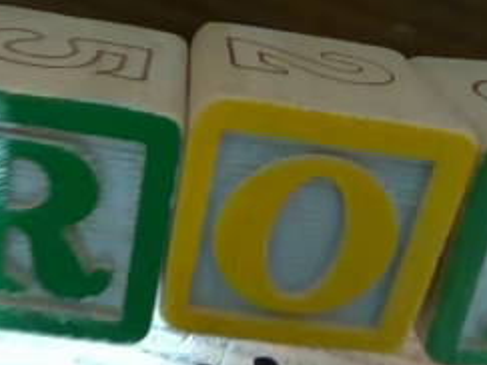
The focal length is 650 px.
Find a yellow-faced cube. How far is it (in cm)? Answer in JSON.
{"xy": [329, 155], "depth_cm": 6.6}
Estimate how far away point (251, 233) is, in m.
0.070
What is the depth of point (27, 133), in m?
0.064
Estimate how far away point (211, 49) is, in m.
0.079
